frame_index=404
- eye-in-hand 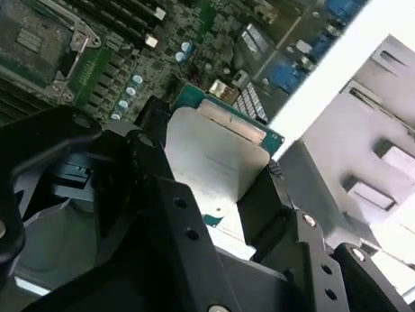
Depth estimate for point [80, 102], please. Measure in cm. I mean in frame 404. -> 31.6
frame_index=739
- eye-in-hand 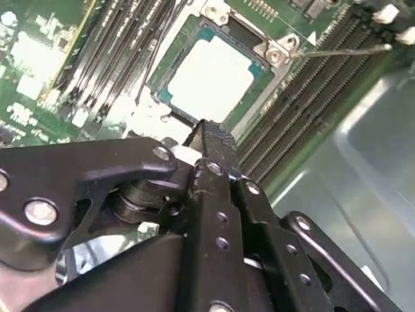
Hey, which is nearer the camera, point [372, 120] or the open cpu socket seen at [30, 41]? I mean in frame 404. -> open cpu socket seen at [30, 41]
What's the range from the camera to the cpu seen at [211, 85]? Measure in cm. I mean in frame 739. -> 22.6
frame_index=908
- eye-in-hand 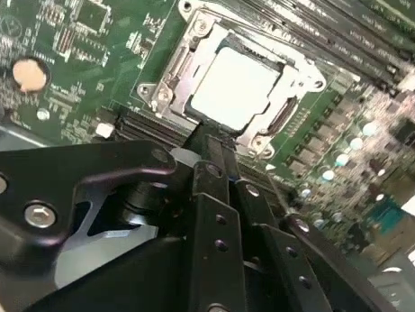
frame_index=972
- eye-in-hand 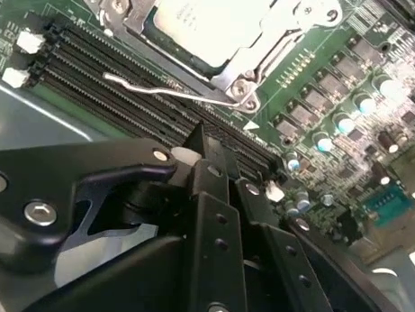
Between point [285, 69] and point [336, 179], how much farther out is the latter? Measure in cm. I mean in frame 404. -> 19.1
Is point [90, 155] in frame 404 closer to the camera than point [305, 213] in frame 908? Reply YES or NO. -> YES.
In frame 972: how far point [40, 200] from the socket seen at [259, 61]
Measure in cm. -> 13.1
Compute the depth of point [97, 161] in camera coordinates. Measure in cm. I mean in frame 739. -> 9.5
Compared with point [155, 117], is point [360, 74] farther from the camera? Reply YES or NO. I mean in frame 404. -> YES.
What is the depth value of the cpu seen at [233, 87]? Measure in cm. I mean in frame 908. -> 22.1
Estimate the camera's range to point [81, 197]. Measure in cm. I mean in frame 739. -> 8.8
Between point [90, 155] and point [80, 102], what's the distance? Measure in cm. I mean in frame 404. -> 23.4
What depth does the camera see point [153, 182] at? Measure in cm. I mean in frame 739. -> 10.9
